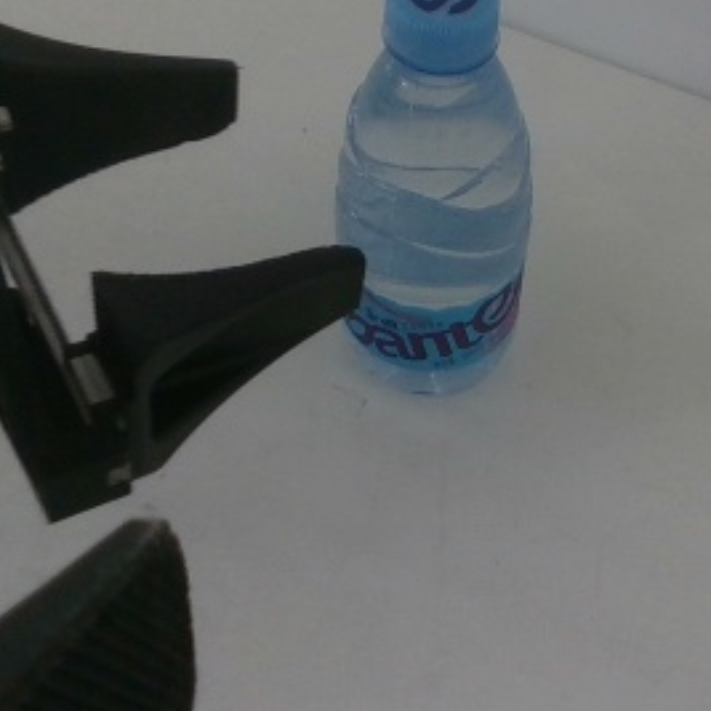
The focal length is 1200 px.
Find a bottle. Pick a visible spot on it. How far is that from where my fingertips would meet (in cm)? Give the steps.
Where the fingertips would meet: pixel (549, 621), depth ≈ 11.9 cm
Bottle: pixel (435, 185), depth ≈ 36.2 cm
Ahead = object depth − fingertip depth = 36.2 − 11.9 = 24.3 cm
Right of the fingertips ≈ -1.9 cm
Down from the fingertips ≈ -6.6 cm
Straight-line distance = √(ahead² + right² + down²) = √(24.3² + (-1.9)² + (-6.6)²) = 25.3 cm
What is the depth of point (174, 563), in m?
0.11
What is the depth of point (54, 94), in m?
0.30
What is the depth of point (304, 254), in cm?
28.9
